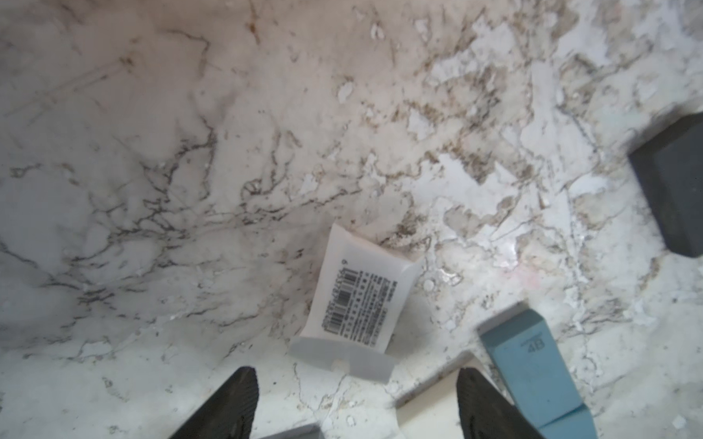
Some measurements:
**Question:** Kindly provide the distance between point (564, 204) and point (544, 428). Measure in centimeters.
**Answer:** Roughly 9 cm in a straight line.

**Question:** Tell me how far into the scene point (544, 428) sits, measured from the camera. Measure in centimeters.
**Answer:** The depth is 11 cm.

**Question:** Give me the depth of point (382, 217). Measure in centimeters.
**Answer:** About 11 cm from the camera.

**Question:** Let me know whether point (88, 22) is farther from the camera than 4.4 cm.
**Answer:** Yes.

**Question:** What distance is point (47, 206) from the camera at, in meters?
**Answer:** Estimated at 0.11 m.

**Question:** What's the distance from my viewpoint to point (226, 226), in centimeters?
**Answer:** Maybe 11 cm.

